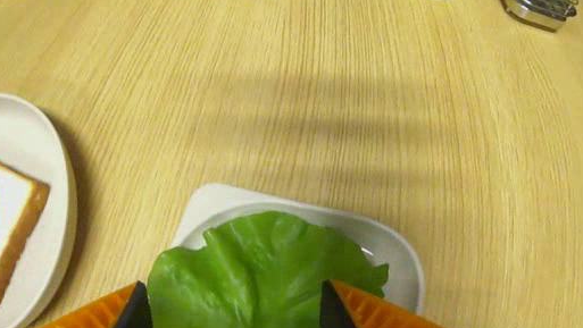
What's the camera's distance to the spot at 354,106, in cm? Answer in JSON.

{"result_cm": 24.7}

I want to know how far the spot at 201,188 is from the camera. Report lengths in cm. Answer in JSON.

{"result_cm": 21.1}

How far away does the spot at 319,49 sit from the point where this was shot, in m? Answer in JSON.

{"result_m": 0.269}

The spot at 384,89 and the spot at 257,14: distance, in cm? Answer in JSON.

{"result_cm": 12.9}

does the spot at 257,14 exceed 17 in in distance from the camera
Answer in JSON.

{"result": false}

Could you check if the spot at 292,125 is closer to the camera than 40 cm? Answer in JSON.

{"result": true}

